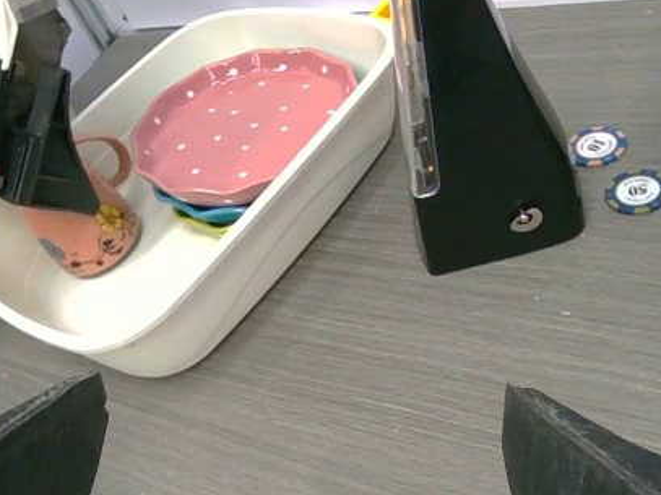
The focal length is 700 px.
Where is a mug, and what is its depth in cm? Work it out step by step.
Location: (88, 242)
Edges: (54, 260), (130, 157)
Size in the image = √((130 − 54)² + (260 − 157)²) = 128 px
Actual size ≈ 11.0 cm
Distance = focal length × actual size / size in the image = 700 × 11.0 / 128 = 60.2 cm
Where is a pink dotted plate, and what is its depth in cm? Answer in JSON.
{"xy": [226, 129], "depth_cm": 59.1}
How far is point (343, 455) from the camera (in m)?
0.419
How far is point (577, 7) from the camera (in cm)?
60.5
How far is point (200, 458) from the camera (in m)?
0.455
